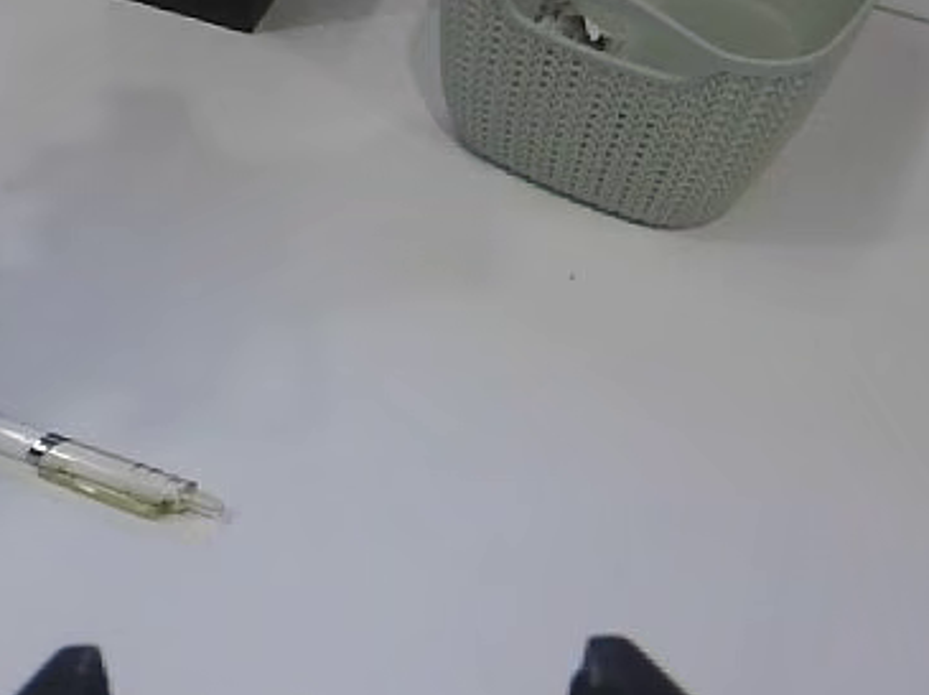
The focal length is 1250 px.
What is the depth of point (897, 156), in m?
0.542
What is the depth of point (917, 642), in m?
0.393
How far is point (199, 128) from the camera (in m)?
0.513
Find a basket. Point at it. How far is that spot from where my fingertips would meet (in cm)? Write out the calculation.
Where the fingertips would meet: pixel (335, 676), depth ≈ 12.1 cm
Basket: pixel (652, 54), depth ≈ 43.8 cm
Forward = object depth - fingertip depth = 43.8 - 12.1 = 31.7 cm
Right of the fingertips ≈ 10.8 cm
Down from the fingertips ≈ -15.1 cm
Straight-line distance = √(forward² + right² + down²) = √(31.7² + 10.8² + (-15.1)²) = 36.7 cm
